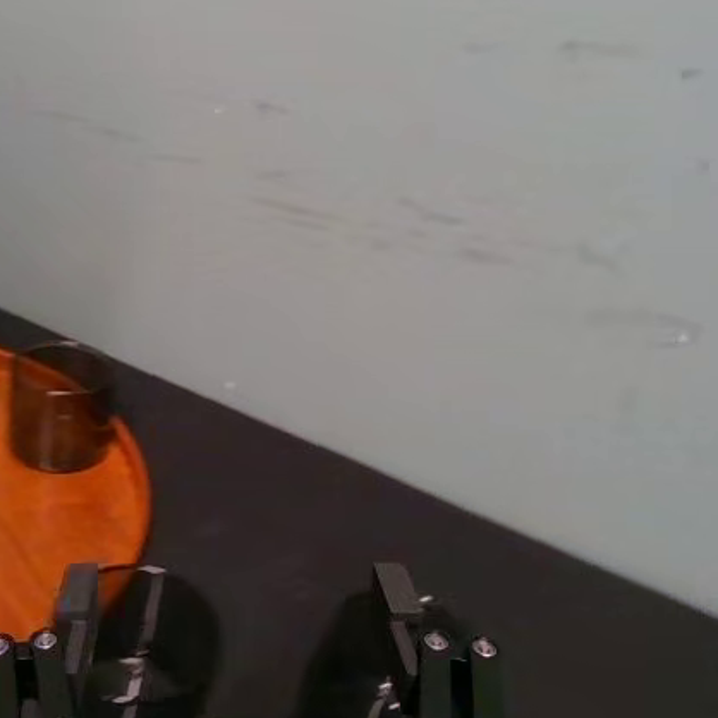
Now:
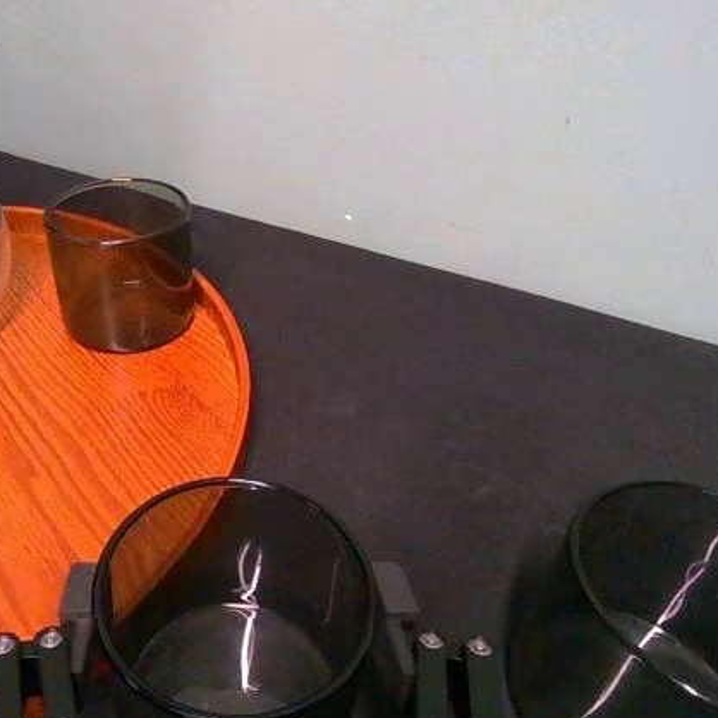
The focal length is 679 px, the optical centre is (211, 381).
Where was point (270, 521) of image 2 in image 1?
[164, 599]
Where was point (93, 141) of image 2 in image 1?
[36, 293]
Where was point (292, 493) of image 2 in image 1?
[181, 580]
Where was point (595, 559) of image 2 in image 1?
[356, 636]
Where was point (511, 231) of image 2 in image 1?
[343, 412]
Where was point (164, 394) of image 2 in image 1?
[81, 507]
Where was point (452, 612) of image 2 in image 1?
[271, 673]
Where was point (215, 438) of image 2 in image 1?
[119, 545]
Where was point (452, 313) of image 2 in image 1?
[297, 468]
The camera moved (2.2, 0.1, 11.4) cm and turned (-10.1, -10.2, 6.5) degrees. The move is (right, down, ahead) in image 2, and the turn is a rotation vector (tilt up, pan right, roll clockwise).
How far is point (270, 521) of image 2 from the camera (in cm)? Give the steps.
Same point in image 1: (164, 599)
Lens distortion: small
Without the rotation = (164, 599) rotated by (10.1, 10.2, -6.5) degrees = (302, 471)
Shift in y = 471 − 521 = -50 px
Pixels from centre = 471 − 381 = 90 px
Depth = (focal length × move down − pixels from centre × move ahead) ÷ shift = (679 × 0.1 − 90 × 11.4) ÷ (-50) = (67.9 − 1026) ÷ (-50) = -958.1 ÷ (-50) = 19.2 cm
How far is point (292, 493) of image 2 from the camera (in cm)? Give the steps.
Same point in image 1: (181, 580)
Lens distortion: small
Without the rotation = (181, 580) rotated by (10.1, 10.2, -6.5) degrees = (317, 452)
Shift in y = 452 − 493 = -41 px
Pixels from centre = 452 − 381 = 71 px
Depth = (focal length × move down − pixels from centre × move ahead) ÷ shift = (679 × 0.1 − 71 × 11.4) ÷ (-41) = (67.9 − 809.4) ÷ (-41) = -741.5 ÷ (-41) = 18.1 cm
